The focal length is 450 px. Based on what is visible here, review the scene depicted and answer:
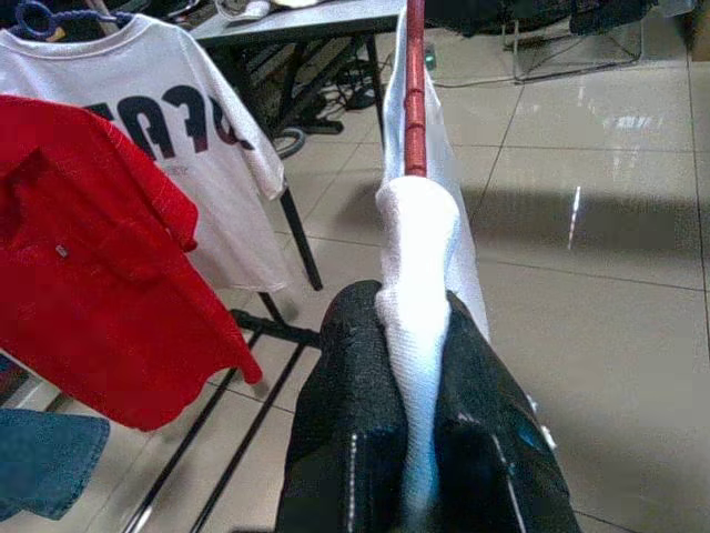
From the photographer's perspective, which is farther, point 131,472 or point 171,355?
point 131,472

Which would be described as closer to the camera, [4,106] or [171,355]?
[4,106]

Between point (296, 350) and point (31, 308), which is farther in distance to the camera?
point (296, 350)

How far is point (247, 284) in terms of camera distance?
940 millimetres

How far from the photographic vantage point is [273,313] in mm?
1137

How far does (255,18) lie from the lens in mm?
732

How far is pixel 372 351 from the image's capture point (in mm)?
66

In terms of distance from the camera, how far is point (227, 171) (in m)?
0.767

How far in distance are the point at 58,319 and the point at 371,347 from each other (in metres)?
0.739

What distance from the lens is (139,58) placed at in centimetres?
62.0

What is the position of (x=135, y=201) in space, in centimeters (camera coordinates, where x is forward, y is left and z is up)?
(60.2, 30.1, 9.3)

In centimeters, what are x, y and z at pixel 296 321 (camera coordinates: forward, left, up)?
(120.6, 16.7, -13.8)

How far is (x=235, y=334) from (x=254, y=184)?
0.275 m

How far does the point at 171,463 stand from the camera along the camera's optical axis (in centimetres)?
100.9

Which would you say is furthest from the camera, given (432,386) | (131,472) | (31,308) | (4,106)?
(131,472)

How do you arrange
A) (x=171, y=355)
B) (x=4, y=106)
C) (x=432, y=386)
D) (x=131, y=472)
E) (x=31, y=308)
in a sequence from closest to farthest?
1. (x=432, y=386)
2. (x=4, y=106)
3. (x=31, y=308)
4. (x=171, y=355)
5. (x=131, y=472)

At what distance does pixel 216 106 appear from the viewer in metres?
0.697

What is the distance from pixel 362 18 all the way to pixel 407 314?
0.671 meters

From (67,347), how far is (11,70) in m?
0.394

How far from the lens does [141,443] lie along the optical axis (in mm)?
1068

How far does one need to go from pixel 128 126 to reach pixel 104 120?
0.146 m

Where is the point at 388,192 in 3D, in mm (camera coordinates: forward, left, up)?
(81, -5, 14)

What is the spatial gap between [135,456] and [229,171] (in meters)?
0.734
